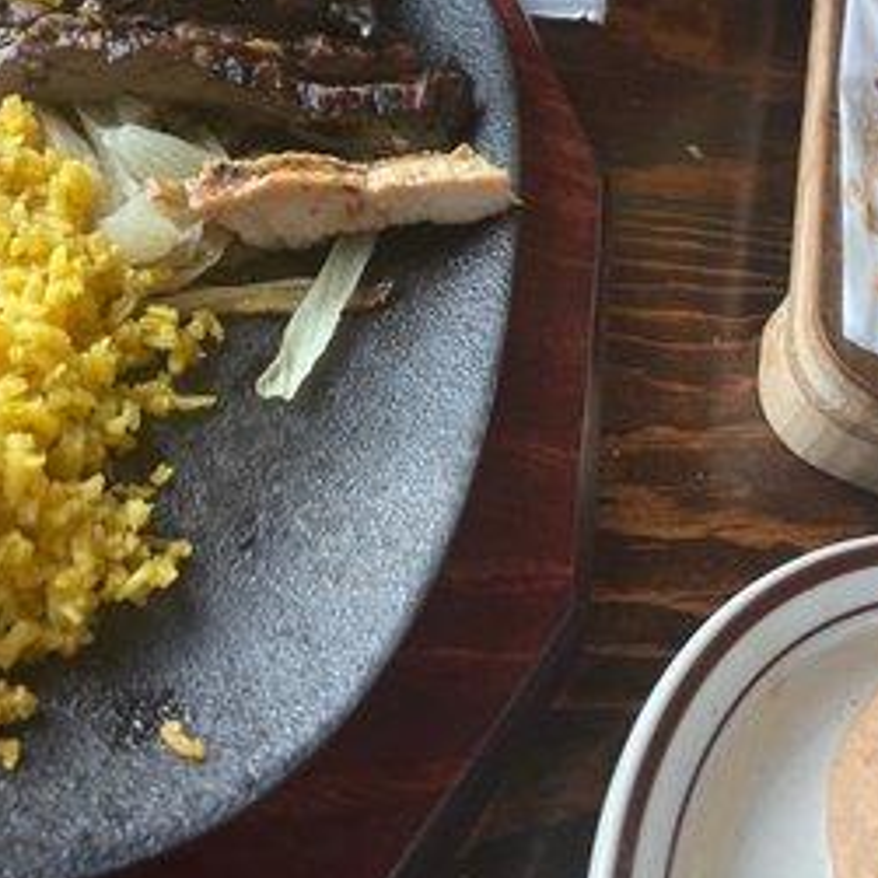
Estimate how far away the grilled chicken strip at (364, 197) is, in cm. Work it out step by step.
Opposite edges: (176, 205), (517, 193)
Physical span: about 8.5 cm
Span in the image = sqrt((517 - 176)^2 + (205 - 193)^2) = 341 px
Focal length: about 1510 px
Depth = focal length * physical span / span in the image = 1510 * 8.5 / 341 = 37.6 cm
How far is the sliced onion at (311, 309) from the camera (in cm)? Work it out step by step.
Opposite edges: (359, 234), (274, 399)
Physical span: about 4.5 cm
Span in the image = sqrt((359 - 274)^2 + (399 - 234)^2) = 186 px
Depth = focal length * physical span / span in the image = 1510 * 4.5 / 186 = 36.5 cm
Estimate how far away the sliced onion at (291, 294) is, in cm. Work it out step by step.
Opposite edges: (167, 303), (392, 291)
Physical span: about 5.5 cm
Span in the image = sqrt((392 - 167)^2 + (303 - 291)^2) = 225 px
Depth = focal length * physical span / span in the image = 1510 * 5.5 / 225 = 36.9 cm
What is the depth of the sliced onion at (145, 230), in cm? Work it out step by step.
Opposite edges: (118, 205), (185, 256)
Physical span: about 2.0 cm
Span in the image = sqrt((185 - 118)^2 + (256 - 205)^2) = 84 px
Depth = focal length * physical span / span in the image = 1510 * 2.0 / 84 = 36.0 cm
